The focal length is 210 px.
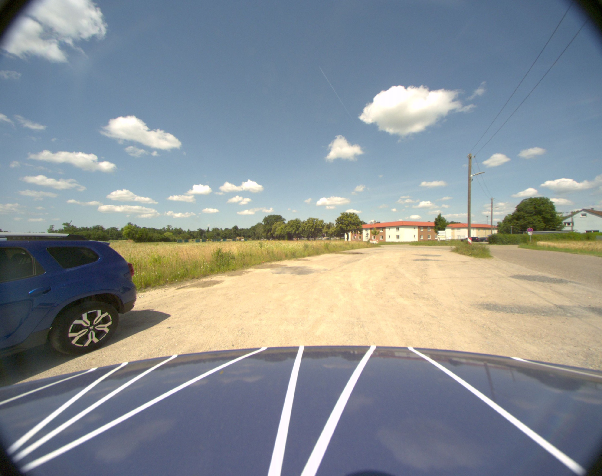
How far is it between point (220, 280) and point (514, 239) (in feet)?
189

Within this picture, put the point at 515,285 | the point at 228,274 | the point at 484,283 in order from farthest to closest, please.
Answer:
1. the point at 228,274
2. the point at 484,283
3. the point at 515,285

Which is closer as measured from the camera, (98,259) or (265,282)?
(98,259)

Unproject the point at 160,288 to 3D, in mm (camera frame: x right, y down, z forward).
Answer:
(-4939, 1676, 7361)

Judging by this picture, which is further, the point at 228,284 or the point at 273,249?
the point at 273,249

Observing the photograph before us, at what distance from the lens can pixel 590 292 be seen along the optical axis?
5.76 m

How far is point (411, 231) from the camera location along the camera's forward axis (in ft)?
234

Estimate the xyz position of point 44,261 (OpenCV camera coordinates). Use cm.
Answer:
(-348, 29, 286)

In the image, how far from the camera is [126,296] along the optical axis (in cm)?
351

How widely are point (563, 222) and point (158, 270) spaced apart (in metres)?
118

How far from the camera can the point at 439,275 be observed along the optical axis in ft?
28.8

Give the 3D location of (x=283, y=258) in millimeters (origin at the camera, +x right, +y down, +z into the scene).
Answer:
(-1400, 1348, 15444)

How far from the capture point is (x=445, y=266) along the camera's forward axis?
1160 cm

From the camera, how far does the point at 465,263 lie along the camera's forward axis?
40.6 ft

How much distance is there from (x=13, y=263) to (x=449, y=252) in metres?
25.0

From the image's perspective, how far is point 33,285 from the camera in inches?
102

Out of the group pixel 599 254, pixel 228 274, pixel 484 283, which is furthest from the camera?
pixel 599 254

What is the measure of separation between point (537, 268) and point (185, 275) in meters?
15.7

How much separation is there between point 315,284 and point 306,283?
0.41m

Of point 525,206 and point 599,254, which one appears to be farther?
point 525,206

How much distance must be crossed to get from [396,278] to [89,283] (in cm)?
884

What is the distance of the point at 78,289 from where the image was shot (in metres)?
2.89

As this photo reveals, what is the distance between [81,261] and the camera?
306cm
